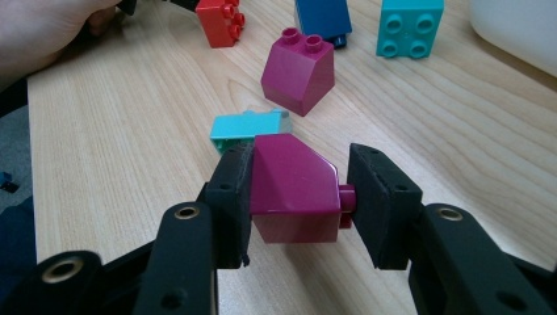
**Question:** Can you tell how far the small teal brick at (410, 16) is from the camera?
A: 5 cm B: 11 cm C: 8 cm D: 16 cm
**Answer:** D

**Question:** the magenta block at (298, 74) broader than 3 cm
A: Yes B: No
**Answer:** A

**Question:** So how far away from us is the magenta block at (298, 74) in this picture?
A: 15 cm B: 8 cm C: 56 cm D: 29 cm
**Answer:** A

